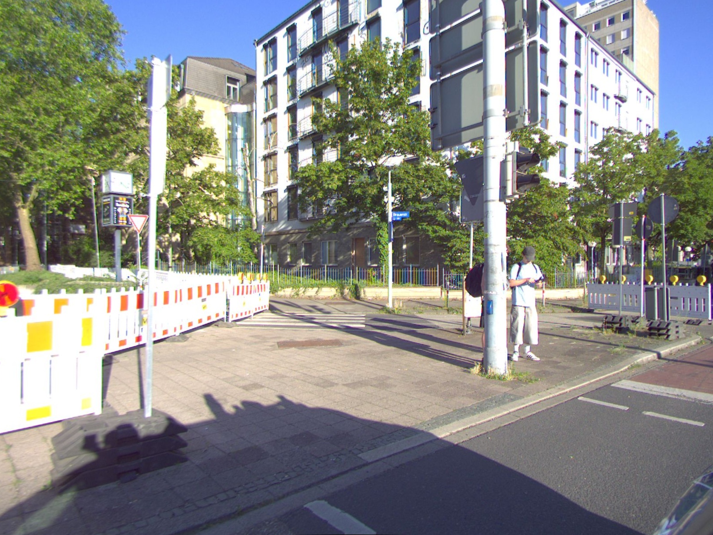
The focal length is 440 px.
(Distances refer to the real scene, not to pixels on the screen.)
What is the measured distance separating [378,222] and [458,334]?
426 inches

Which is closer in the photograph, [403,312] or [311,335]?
[311,335]

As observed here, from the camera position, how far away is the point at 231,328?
10479 mm

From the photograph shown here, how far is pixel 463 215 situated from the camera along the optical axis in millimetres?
10315

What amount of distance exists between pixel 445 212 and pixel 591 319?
7.54 metres

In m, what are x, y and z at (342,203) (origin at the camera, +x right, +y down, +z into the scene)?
(-0.55, -2.55, 18.24)

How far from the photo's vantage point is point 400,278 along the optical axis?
2401 centimetres

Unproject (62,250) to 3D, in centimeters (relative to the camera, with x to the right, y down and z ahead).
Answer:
(-3342, -180, 4988)

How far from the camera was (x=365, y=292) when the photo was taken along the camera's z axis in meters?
19.0

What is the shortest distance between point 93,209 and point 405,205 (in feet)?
56.1

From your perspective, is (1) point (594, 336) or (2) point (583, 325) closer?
(1) point (594, 336)

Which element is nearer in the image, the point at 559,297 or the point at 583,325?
the point at 583,325

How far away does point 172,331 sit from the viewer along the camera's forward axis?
29.4 feet

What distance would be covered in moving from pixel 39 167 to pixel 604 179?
33965 millimetres

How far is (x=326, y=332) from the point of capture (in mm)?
9896

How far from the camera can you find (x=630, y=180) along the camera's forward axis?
24116mm

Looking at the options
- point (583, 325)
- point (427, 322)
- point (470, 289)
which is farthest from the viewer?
point (427, 322)

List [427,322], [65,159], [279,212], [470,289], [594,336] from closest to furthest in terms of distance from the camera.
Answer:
1. [470,289]
2. [594,336]
3. [427,322]
4. [65,159]
5. [279,212]

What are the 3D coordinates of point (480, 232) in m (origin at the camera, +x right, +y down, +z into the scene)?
(5.62, -1.54, 20.14)

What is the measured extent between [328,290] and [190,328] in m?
9.39

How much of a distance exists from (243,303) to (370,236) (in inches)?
575

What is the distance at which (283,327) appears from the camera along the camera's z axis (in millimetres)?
10847

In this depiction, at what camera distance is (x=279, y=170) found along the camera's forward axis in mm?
32794
